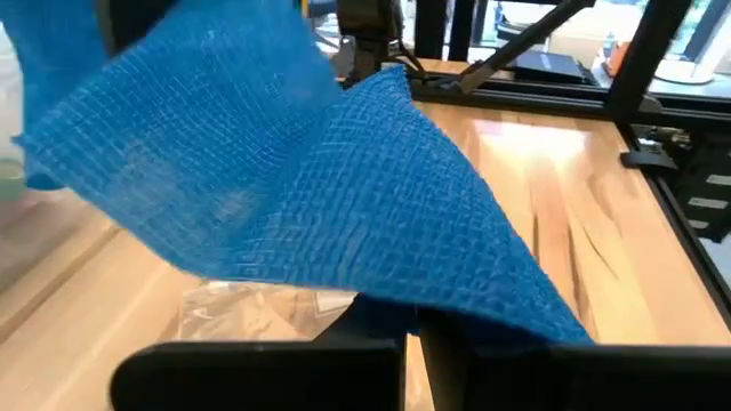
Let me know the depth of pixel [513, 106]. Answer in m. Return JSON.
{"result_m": 0.544}
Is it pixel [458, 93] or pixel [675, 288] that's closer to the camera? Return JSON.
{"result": "pixel [675, 288]"}
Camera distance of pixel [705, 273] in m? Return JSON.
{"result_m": 0.321}
